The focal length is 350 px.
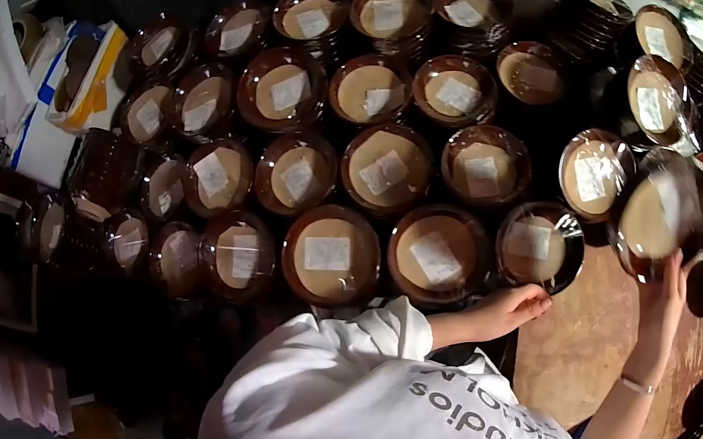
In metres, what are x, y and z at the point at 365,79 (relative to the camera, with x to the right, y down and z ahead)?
(0.020, -0.250, 0.579)

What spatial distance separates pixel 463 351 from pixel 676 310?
0.986 ft

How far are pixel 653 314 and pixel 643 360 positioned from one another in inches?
2.27

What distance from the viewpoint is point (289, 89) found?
53.8 centimetres

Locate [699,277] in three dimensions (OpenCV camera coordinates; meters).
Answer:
(0.850, 0.177, 0.516)

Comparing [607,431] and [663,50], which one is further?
[663,50]

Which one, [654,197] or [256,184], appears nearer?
[654,197]

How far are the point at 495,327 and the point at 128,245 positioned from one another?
698mm

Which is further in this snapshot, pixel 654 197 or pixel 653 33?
pixel 653 33

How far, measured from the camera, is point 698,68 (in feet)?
1.147

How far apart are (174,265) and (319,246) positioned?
29.1 centimetres

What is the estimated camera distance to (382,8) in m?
0.531

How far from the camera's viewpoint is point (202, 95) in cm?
55.8

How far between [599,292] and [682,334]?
0.292 meters

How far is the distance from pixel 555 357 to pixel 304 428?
24.95 inches

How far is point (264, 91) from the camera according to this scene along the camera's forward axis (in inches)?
21.40

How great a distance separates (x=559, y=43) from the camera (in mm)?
481

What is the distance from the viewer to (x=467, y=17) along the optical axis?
51.1 centimetres

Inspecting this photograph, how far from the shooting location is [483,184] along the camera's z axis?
51.3cm

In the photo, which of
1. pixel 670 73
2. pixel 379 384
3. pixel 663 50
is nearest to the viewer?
pixel 379 384

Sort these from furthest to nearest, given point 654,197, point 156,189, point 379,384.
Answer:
1. point 156,189
2. point 654,197
3. point 379,384

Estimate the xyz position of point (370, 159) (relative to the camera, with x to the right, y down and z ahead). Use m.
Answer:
(0.031, -0.096, 0.549)

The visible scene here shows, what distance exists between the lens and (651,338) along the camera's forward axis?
0.259m
